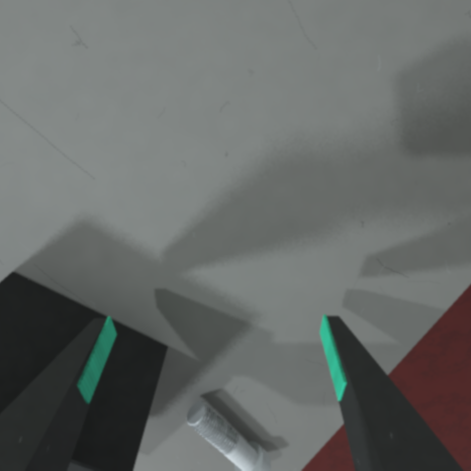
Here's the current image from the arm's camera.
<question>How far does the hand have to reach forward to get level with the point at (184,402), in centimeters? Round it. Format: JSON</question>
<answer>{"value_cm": 2}</answer>
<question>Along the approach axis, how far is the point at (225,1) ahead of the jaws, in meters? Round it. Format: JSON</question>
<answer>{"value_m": 0.04}</answer>
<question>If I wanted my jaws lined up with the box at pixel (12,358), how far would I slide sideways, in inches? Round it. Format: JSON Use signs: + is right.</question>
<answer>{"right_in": -4}</answer>
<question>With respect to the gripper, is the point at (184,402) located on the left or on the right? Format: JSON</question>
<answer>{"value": "left"}</answer>
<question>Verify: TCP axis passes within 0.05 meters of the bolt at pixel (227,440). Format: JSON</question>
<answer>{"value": false}</answer>
